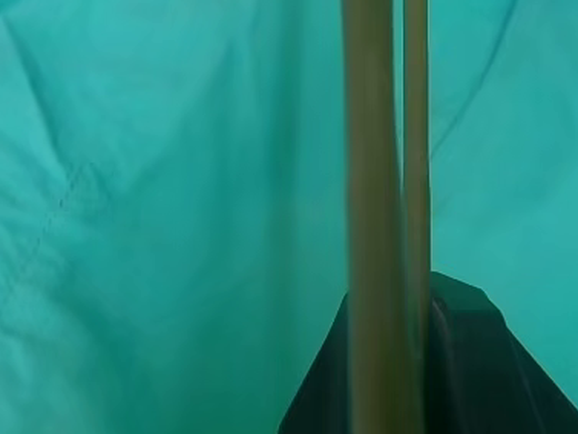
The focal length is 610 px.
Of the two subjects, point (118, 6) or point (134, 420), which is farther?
point (118, 6)

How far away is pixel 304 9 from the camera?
0.162 metres

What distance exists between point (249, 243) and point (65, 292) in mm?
42

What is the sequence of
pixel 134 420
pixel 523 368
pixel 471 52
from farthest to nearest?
pixel 471 52 > pixel 134 420 > pixel 523 368

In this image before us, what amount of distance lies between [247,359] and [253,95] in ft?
0.216

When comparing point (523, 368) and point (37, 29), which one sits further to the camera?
point (37, 29)

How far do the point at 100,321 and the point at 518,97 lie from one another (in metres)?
0.112

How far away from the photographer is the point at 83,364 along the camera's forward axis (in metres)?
0.131

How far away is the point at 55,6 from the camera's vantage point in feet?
0.579

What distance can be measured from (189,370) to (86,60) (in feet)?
0.289

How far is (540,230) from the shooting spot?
13.5 cm

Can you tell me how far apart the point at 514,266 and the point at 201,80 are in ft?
0.296

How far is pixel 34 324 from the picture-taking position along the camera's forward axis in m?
0.137

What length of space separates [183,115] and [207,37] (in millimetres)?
23

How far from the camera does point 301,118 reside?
154mm

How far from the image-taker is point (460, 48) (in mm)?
158

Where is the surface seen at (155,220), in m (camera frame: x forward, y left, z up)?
(0.145, 0.031, -0.001)

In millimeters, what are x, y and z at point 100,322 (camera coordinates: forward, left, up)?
(135, 40, -23)

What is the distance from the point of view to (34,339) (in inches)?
5.32

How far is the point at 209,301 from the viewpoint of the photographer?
0.139 m

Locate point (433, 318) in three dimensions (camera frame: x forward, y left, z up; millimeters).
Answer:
(75, -18, -13)

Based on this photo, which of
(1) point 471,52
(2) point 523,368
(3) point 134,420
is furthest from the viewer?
(1) point 471,52

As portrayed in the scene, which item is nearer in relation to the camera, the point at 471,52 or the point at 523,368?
the point at 523,368
